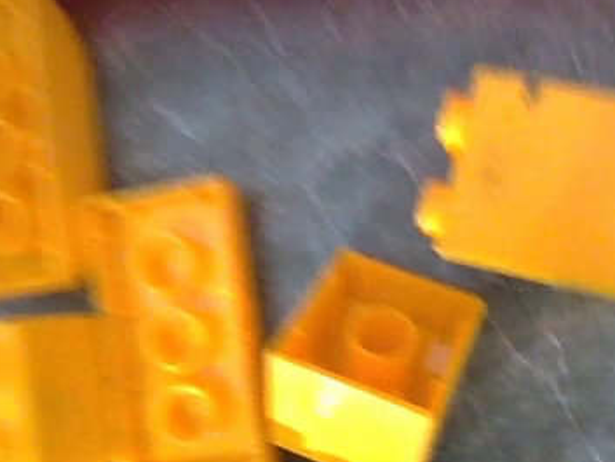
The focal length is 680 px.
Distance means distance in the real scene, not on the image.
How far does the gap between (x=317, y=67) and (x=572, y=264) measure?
2.98 inches

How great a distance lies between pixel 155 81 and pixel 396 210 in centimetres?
6.4

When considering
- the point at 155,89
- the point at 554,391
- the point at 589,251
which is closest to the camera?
the point at 589,251

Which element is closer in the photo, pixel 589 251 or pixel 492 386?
pixel 589 251

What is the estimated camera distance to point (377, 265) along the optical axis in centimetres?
13.8

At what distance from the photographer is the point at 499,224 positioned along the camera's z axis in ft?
0.361

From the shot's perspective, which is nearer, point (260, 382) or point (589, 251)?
point (589, 251)

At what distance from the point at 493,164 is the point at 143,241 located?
78 mm

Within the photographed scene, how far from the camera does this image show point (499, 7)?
0.144 m

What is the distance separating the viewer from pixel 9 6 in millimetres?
153

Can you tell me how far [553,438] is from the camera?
133 mm

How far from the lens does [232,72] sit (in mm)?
161

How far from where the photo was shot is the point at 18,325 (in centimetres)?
12.9

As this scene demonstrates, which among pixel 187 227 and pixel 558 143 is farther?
pixel 187 227

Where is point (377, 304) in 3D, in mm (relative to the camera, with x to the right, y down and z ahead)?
(14, 15, 135)

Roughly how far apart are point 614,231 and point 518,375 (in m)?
0.044

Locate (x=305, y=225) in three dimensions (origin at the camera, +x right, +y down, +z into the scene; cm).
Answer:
(0.0, -0.1, 15.3)

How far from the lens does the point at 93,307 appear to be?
0.165 meters

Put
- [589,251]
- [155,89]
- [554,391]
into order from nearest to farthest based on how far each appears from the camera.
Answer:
[589,251] < [554,391] < [155,89]

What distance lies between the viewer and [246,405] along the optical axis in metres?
0.140

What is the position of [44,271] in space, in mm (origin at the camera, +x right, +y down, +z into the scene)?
(-53, 9, 148)

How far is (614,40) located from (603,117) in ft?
0.130
